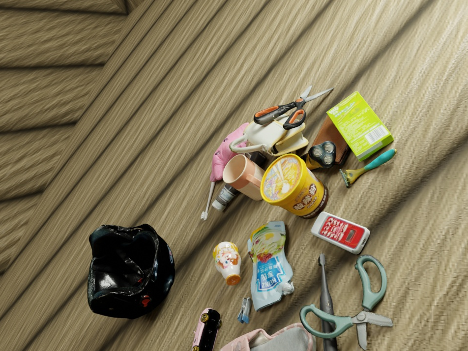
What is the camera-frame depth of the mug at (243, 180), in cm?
113.3
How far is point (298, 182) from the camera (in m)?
0.932
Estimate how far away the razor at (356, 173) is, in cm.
93.3
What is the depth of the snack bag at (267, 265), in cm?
99.7
